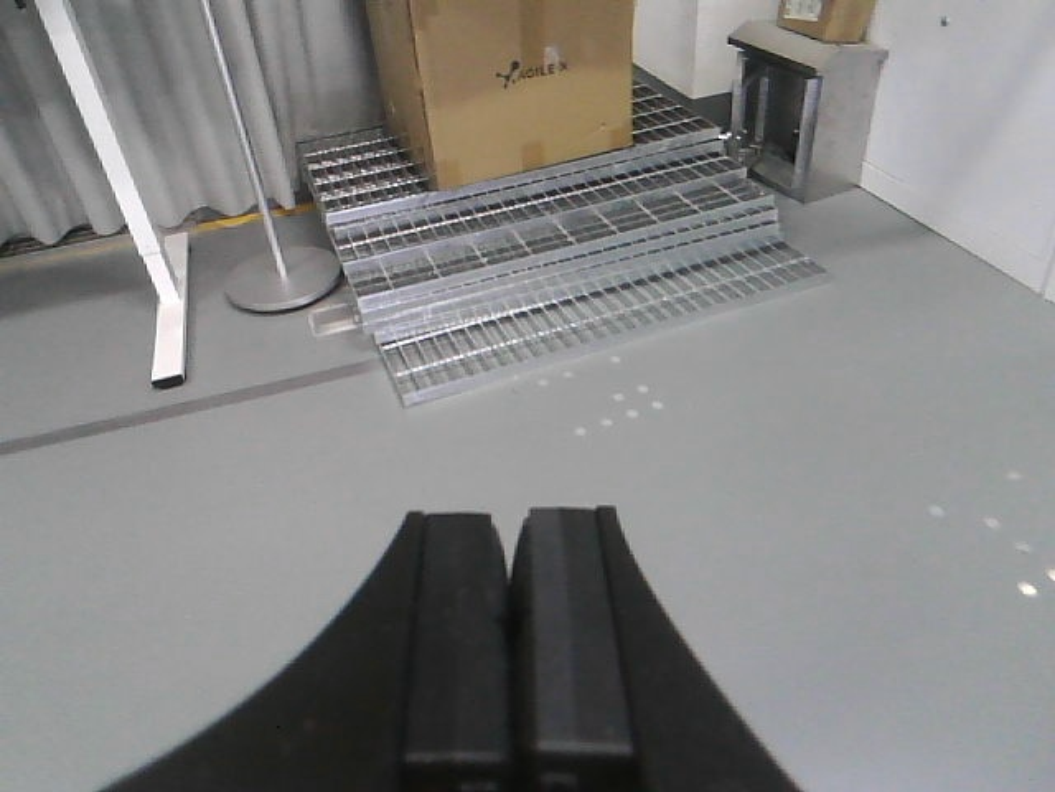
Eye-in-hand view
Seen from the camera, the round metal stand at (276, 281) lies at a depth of 187.8 centimetres.
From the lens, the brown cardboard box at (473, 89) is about 167.4 centimetres away.
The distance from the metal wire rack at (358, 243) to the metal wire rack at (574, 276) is 46.5 centimetres.
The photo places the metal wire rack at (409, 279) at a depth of 165.7 centimetres.
